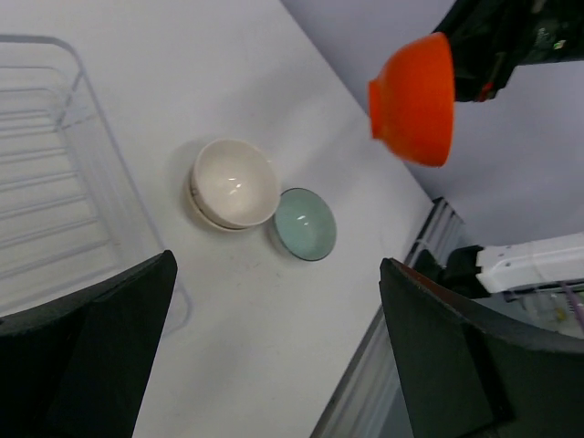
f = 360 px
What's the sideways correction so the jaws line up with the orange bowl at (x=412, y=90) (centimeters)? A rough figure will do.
right 10 centimetres
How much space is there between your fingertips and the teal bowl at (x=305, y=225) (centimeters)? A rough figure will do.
41 centimetres
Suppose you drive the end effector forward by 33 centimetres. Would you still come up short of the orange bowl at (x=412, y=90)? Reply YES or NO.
NO
